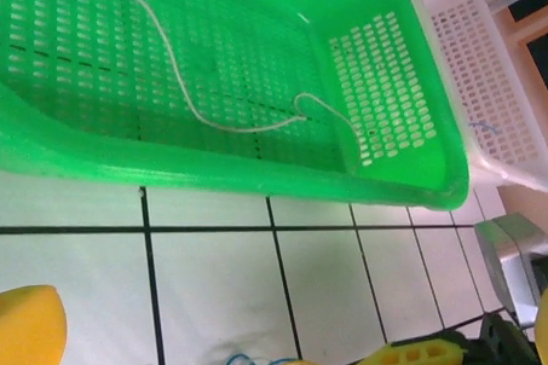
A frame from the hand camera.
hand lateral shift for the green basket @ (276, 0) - 18 mm left
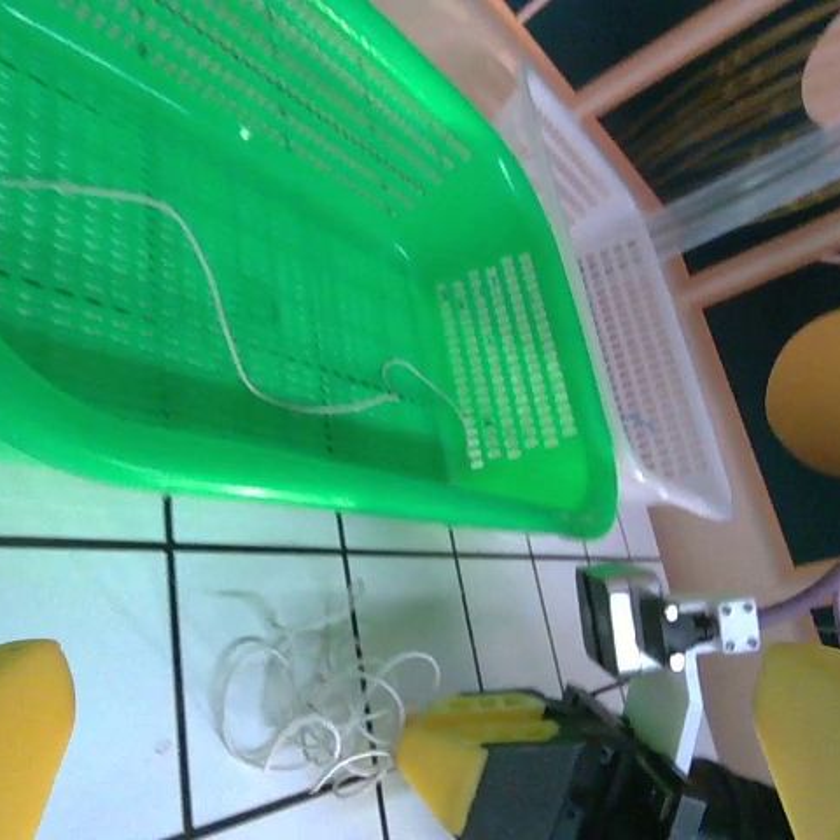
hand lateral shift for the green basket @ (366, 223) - 26 mm left
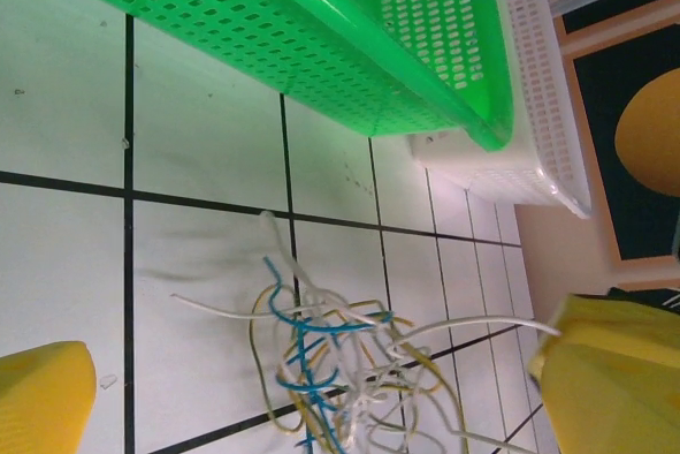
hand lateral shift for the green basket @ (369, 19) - 19 mm right
